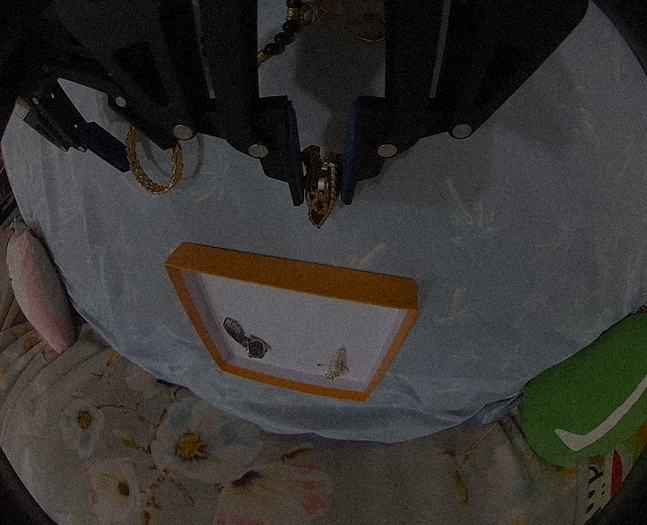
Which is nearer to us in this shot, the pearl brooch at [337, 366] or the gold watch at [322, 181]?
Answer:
gold watch
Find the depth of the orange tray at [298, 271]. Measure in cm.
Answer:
18.3
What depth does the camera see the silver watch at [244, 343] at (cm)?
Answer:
28.1
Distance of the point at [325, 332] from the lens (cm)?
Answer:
25.2
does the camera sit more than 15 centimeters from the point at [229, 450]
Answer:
Yes
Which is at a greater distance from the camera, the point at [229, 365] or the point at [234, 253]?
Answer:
point at [229, 365]
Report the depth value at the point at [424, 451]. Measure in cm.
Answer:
31.0
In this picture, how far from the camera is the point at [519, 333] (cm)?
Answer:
20.3
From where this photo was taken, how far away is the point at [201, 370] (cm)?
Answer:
34.1
